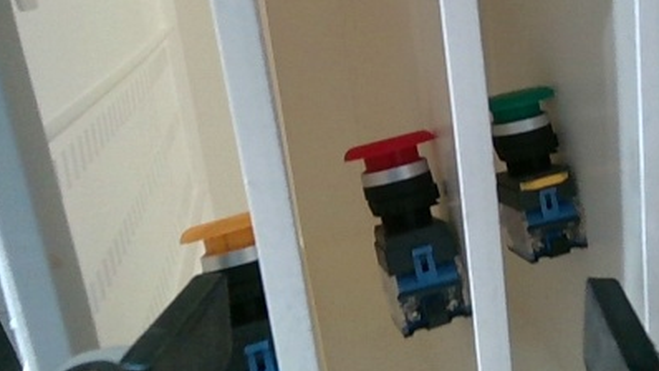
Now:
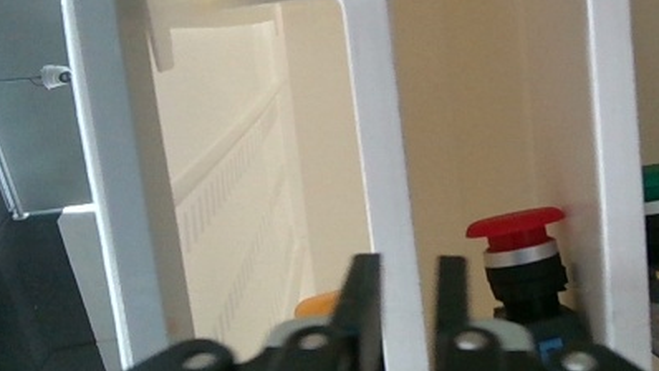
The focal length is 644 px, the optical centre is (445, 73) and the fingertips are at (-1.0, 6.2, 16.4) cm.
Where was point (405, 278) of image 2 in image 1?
[277, 196]
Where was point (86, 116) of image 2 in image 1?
out of view
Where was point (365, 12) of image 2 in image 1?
out of view
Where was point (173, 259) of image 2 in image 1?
[51, 199]
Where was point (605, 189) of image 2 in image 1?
[455, 107]
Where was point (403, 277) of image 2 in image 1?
[274, 195]
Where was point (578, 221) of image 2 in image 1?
[446, 141]
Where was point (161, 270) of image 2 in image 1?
[41, 214]
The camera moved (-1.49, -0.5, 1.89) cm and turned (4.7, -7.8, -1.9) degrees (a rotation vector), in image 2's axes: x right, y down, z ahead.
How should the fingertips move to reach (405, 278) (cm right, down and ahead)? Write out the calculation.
Same point in image 1: (277, 196)
Lens distortion: small
With the camera's turn undone = (277, 196) rotated by (-4.7, 7.8, 1.9) degrees = (361, 244)
Parallax in x = 361 - 405 = -44 px
Pixels from centre = 361 - 445 = -84 px
Depth = (focal length × move right - pixels from centre × move ahead) / parallax = (644 × (-1.49) - (-84) × 1.89) / (-44) = (-959.56 - (-158.76)) / (-44) = -800.8 / (-44) = 18.2 cm
Right of the camera = (x - centre x) × depth / focal length = (405 - 445) × 18.2 / 644 = -1.1 cm
Down from the camera = (y - centre y) × depth / focal length = (278 - 73) × 18.2 / 644 = 5.8 cm
From the fingertips = (right, down, depth) - fingertips = (-1.1, 5.8, 18.2) - (-1.0, 6.2, 16.4) = (-0.1, -0.4, 1.8) cm
Would the fingertips close on that exact spot? no
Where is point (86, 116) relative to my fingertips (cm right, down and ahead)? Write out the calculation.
Same point in image 1: out of view, so can't triangulate
Depth ≈ 15.4 cm
Right of the camera = (x - centre x) × depth / focal length = (86 - 445) × 15.4 / 644 = -8.6 cm
Down from the camera = (y - centre y) × depth / focal length = (116 - 73) × 15.4 / 644 = 1.0 cm
From the fingertips = (right, down, depth) - fingertips = (-8.6, 1.0, 15.4) - (-1.0, 6.2, 16.4) = (-7.6, -5.2, -1.0) cm
Would the fingertips close on that exact spot? no
